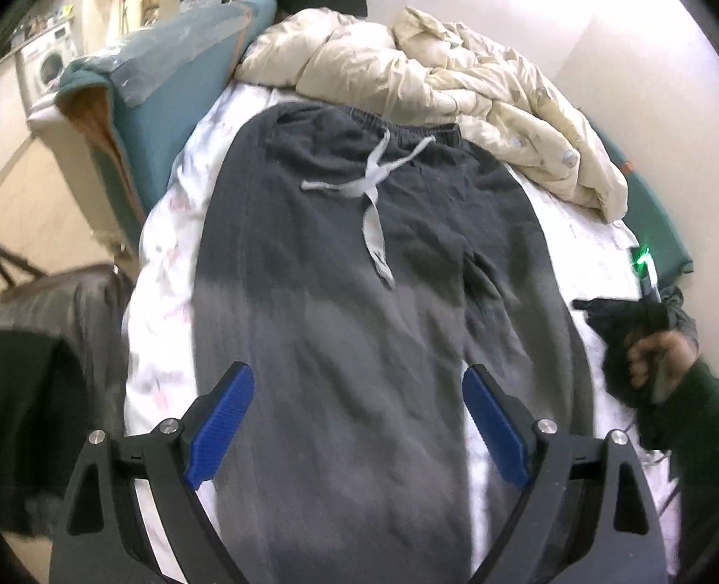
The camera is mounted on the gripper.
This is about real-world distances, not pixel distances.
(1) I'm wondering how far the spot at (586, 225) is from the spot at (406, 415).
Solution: 771 millimetres
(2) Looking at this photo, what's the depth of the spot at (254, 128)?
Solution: 331 millimetres
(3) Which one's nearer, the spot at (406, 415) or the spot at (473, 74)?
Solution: The spot at (406, 415)
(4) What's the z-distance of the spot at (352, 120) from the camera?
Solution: 430 millimetres
